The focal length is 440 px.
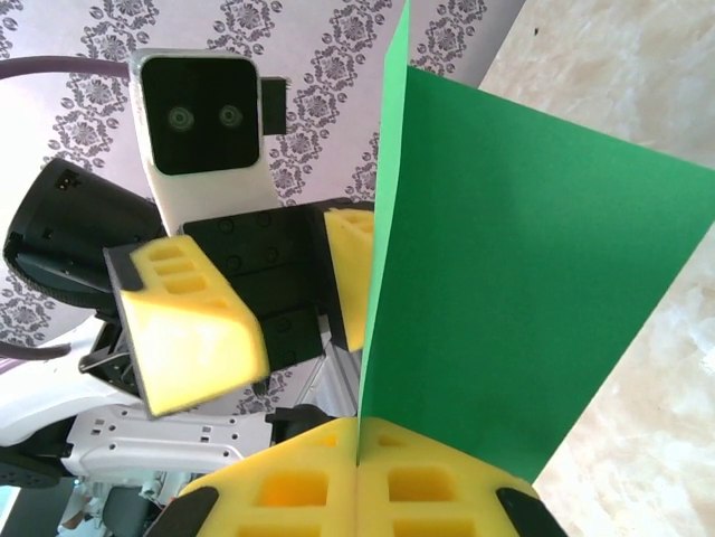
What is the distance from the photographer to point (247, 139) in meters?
0.165

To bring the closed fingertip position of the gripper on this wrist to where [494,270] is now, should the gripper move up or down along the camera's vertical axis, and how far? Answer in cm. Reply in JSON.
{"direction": "up", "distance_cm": 3.6}

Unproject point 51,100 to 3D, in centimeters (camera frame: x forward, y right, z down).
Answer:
(56.1, -39.5, -22.3)

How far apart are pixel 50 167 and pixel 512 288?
0.225 meters

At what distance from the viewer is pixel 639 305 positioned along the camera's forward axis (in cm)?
10.8

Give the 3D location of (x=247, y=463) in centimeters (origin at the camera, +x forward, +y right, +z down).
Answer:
(7.0, -1.8, 3.1)

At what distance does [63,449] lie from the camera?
404mm

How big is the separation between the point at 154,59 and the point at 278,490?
0.135 metres

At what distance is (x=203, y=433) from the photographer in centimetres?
43.5

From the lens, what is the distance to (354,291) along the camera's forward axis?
0.500ft

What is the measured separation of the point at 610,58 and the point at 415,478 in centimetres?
51.3

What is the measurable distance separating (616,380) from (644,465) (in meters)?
0.059

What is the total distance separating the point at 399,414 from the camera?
0.116 meters

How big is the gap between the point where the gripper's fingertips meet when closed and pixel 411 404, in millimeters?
26

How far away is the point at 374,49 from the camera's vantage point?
64.4cm

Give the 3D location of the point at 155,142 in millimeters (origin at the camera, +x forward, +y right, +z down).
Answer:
(150, -70, -45)

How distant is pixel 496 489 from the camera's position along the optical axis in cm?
6.2

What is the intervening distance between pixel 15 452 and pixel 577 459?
471 millimetres

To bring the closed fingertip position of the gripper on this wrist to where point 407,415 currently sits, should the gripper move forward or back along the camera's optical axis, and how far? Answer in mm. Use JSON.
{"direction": "forward", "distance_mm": 23}

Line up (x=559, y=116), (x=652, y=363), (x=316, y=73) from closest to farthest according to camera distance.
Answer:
1. (x=652, y=363)
2. (x=559, y=116)
3. (x=316, y=73)

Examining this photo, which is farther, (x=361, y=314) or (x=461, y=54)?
(x=461, y=54)

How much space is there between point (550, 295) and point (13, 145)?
69.9 centimetres

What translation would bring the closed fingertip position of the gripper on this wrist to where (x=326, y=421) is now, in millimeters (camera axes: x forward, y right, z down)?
(368, -33, 120)

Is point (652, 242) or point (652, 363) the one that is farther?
point (652, 363)

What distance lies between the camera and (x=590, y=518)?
0.974 feet

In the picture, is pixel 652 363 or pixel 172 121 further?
pixel 652 363

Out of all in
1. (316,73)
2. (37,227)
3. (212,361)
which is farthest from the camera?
(316,73)
